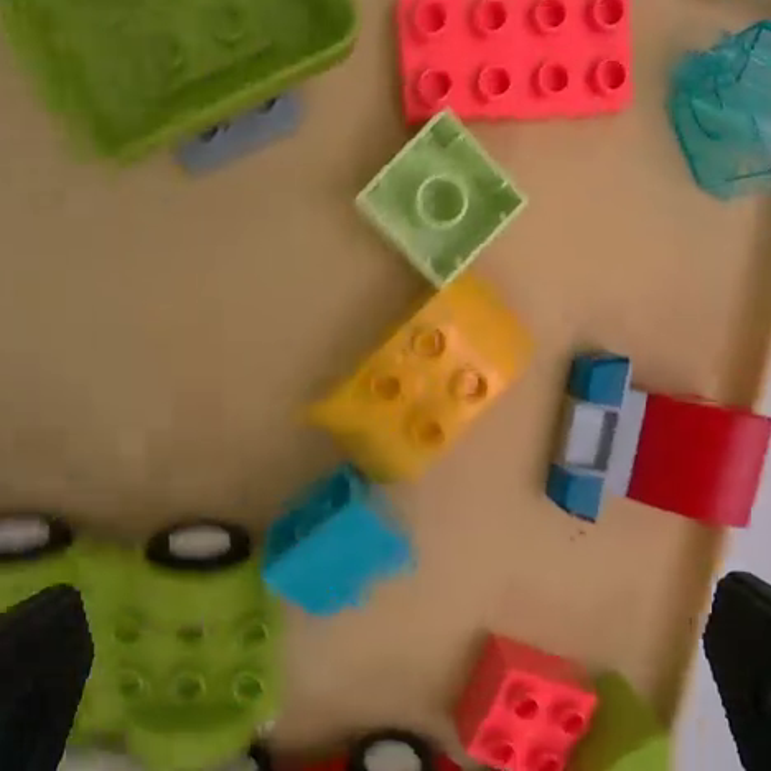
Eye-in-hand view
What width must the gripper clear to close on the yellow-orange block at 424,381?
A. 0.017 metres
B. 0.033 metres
B.
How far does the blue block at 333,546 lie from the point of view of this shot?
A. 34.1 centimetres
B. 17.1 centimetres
B.
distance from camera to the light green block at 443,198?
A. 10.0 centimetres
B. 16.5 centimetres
B.
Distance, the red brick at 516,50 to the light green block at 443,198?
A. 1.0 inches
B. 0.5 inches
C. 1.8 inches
C.
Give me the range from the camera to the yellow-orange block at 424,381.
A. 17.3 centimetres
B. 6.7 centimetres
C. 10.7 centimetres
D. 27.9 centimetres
A.
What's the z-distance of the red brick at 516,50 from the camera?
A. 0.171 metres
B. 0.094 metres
A.
